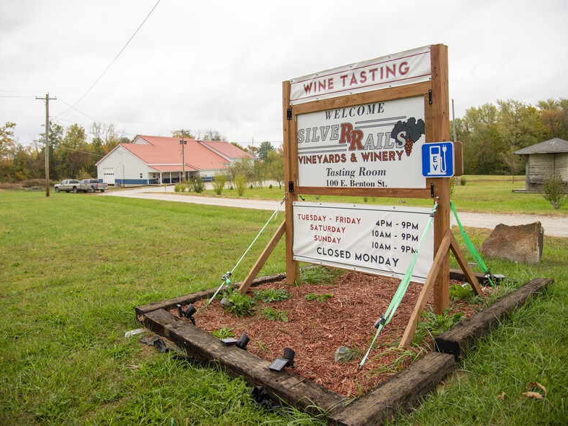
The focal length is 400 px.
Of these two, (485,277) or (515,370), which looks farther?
(485,277)

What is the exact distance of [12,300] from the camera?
5099mm

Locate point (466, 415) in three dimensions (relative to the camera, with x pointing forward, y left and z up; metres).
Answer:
(2.25, -1.01, -1.13)

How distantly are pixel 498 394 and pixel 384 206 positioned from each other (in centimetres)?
209

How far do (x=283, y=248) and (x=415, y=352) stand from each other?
526 cm

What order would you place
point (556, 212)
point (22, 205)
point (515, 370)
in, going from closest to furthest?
1. point (515, 370)
2. point (556, 212)
3. point (22, 205)

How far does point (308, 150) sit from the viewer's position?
15.8ft

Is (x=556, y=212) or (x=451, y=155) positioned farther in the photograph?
(x=556, y=212)

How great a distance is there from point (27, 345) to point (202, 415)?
2135 millimetres

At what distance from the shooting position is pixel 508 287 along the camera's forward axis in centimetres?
422

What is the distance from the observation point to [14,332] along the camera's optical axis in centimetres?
396

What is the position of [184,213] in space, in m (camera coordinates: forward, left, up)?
(15.90, 3.96, -0.01)

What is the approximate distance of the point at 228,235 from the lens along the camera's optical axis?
990 cm

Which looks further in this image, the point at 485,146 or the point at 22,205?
the point at 485,146

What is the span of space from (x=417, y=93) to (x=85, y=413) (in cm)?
369

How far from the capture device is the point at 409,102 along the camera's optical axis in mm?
3859

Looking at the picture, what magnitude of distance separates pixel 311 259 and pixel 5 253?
283 inches

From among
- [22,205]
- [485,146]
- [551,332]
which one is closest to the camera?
[551,332]

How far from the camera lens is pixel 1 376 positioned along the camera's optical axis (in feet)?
10.1

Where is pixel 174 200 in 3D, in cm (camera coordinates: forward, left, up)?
(2419, 664, 77)

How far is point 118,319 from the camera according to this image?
423cm

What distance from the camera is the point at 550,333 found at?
3.16 m

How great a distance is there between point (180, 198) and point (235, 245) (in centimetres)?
1906
